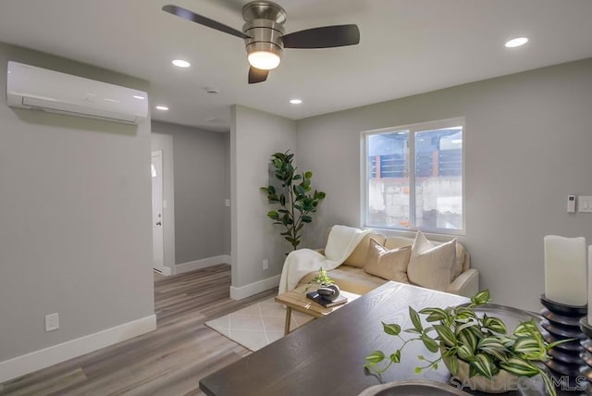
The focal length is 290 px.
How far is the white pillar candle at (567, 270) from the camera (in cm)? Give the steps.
Endpoints: (564, 236), (564, 304)
True span ≈ 19.2 cm
Apparent span = 304 − 236 = 68 px
Depth = focal length × true span ÷ apparent span = 290 × 19.2 ÷ 68 = 81.9 cm
